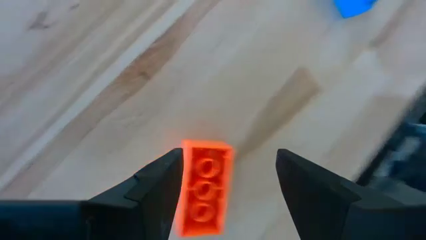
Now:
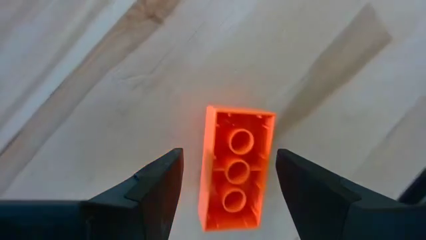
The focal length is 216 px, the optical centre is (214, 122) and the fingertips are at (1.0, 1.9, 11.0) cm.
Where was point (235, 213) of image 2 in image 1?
[205, 222]
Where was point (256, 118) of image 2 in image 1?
[218, 151]
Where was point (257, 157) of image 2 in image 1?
[220, 179]
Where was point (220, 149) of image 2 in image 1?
[192, 173]
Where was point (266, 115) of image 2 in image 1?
[225, 148]
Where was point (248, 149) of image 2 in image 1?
[213, 174]
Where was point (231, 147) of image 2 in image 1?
[200, 172]
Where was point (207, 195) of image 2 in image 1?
[182, 208]
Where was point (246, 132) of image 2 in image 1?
[211, 161]
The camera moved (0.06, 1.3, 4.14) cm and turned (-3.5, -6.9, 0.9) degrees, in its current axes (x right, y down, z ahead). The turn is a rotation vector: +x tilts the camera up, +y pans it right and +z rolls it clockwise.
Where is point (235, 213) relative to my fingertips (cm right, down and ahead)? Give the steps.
Match in image 1: (205, 222)
Lens distortion: small
Corrected for the turn = (205, 222) rotated by (3.5, 6.9, -0.9) degrees = (232, 207)
Disparity in y = 207 - 213 = -6 px, too small to triangulate
Depth by eye ≈ 12.0 cm
Right of the camera = (x - centre x) × depth / focal length = (235 - 214) × 12.0 / 216 = 1.2 cm
Down from the camera = (y - centre y) × depth / focal length = (213 - 122) × 12.0 / 216 = 5.1 cm
From the fingertips = (right, down, depth) - fingertips = (1.2, 5.1, 12.0) - (1.0, 1.9, 11.0) = (0.2, 3.2, 1.0) cm
Between the fingers? no
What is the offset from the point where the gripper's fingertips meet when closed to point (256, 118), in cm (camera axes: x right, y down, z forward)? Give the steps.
Match in image 1: (218, 151)
Lens distortion: small
Corrected for the turn = (218, 151) rotated by (3.5, 6.9, -0.9) degrees = (244, 138)
Disparity in y = 138 - 118 = 20 px
Pixels from centre = 138 - 122 = 16 px
Depth = (focal length × move down - pixels from centre × move ahead) / disparity = (216 × 1.3 - 16 × 4.14) / 20 = (280.8 - 66.24) / 20 = 214.56 / 20 = 10.7 cm
Right of the camera = (x - centre x) × depth / focal length = (256 - 214) × 10.7 / 216 = 2.1 cm
Down from the camera = (y - centre y) × depth / focal length = (118 - 122) × 10.7 / 216 = -0.2 cm
From the fingertips = (right, down, depth) - fingertips = (2.1, -0.2, 10.7) - (1.0, 1.9, 11.0) = (1.1, -2.1, -0.3) cm
Between the fingers? no
